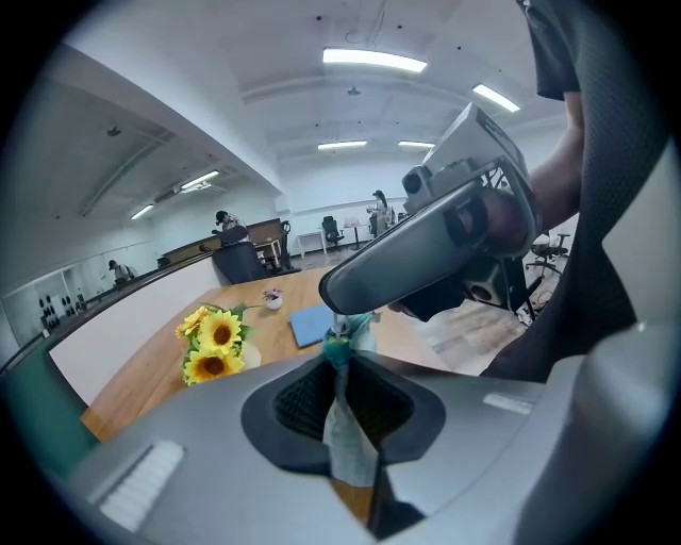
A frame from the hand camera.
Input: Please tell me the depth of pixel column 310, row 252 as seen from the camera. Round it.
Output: about 5.23 m
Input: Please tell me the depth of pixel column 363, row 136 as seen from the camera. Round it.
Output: about 3.73 m
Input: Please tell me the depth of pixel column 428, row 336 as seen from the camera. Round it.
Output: about 1.29 m
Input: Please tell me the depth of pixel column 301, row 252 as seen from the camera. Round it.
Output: about 5.04 m
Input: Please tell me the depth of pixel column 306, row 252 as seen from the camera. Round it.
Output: about 5.21 m
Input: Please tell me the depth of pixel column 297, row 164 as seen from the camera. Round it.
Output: about 4.40 m
